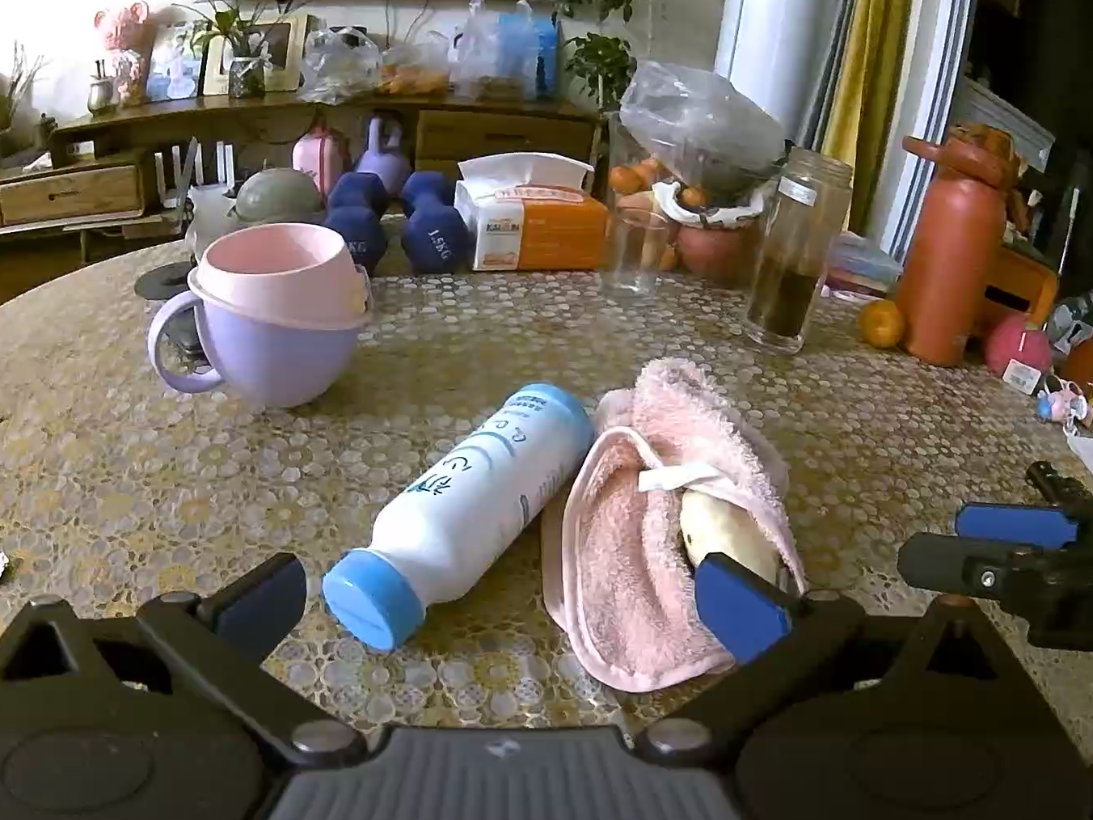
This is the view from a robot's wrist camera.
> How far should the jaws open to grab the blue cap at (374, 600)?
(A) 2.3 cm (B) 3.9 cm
B
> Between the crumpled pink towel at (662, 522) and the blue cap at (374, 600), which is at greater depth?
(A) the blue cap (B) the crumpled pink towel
B
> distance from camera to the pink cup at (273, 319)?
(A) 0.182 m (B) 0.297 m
B
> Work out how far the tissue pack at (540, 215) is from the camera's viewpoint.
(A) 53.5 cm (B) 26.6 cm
A
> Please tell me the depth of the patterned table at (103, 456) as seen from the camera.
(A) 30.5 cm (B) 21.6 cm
A
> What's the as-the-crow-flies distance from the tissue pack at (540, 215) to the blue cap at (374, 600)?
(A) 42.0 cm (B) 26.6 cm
A
